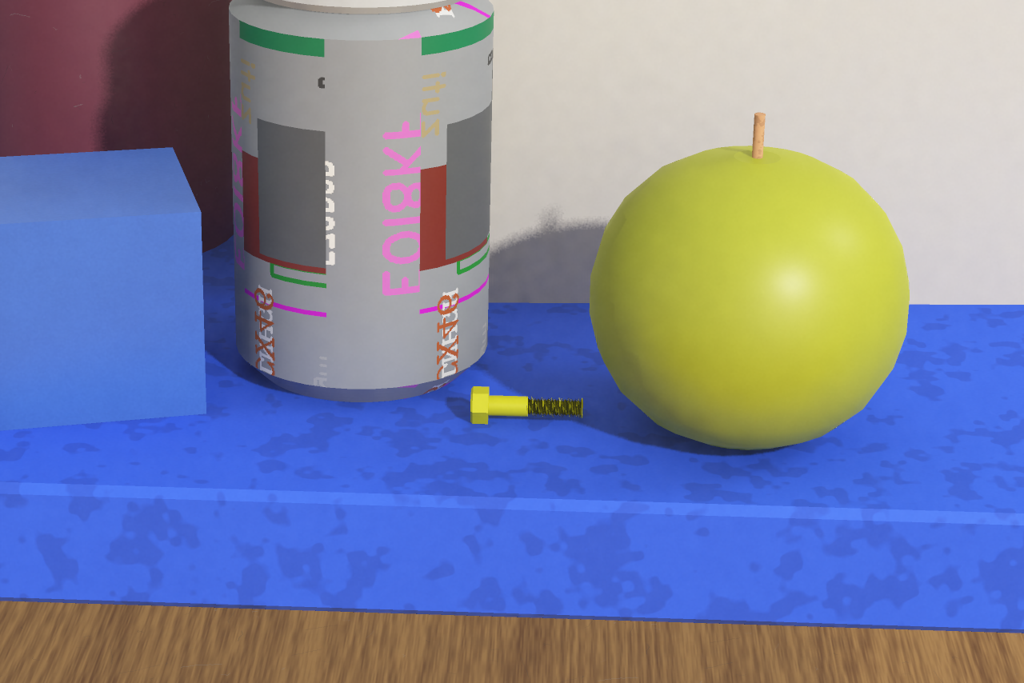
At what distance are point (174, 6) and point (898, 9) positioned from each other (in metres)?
0.19

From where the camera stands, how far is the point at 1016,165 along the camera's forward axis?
64.9 cm

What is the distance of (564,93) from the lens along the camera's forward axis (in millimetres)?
636

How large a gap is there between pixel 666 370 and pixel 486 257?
0.244ft

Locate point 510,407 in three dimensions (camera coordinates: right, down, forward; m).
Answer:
(0.000, 0.016, 0.580)

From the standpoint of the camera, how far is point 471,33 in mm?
567

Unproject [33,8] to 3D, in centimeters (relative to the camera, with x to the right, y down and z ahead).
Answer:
(-12.7, -8.9, 64.9)

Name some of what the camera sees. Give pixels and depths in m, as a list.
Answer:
- bolt [518, 405]: 0.579 m

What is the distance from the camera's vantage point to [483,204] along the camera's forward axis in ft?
1.94

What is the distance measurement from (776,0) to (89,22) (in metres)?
0.18

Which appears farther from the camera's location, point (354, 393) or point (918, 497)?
point (354, 393)

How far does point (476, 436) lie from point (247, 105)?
3.71 inches

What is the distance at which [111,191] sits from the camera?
57.7cm

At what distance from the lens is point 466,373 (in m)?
0.61

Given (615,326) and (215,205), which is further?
(215,205)

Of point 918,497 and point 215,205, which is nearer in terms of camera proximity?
point 918,497

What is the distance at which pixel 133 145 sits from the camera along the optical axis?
26.13 inches

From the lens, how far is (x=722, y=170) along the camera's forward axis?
549 millimetres
